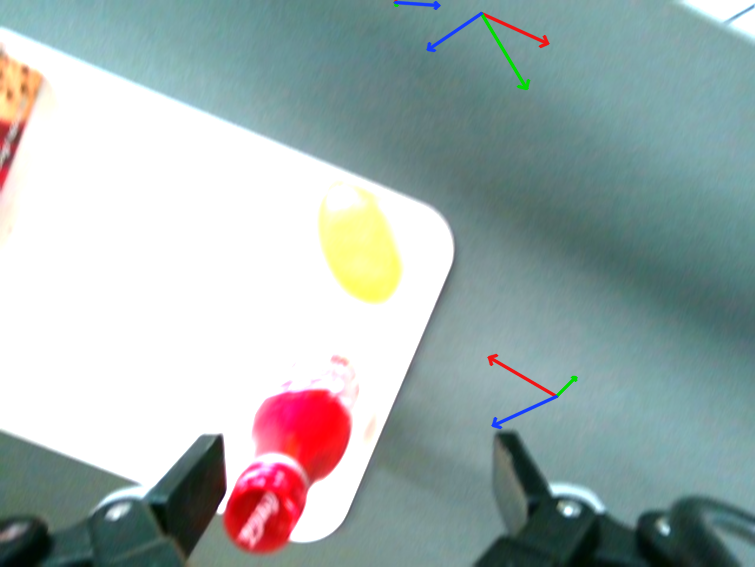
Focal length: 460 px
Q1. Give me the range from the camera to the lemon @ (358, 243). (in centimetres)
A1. 29.2 centimetres

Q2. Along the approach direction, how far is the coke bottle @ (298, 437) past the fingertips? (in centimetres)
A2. 5.0 centimetres

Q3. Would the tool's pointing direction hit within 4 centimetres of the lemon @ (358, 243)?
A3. No

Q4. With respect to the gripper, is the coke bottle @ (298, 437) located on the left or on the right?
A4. Left

